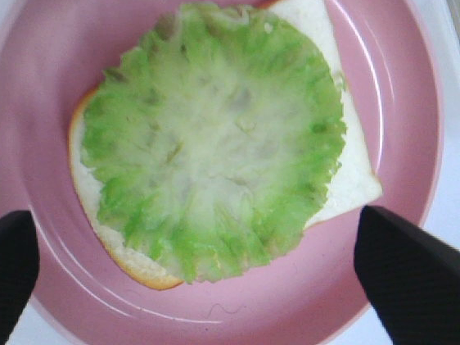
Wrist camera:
Which sideways direction, left or right, would not bring the gripper nearer to the bread located at <354, 187> as the camera sees it?

Left.

Does the bread located at <354, 187> lie within pixel columns width / 2 to width?

Yes.

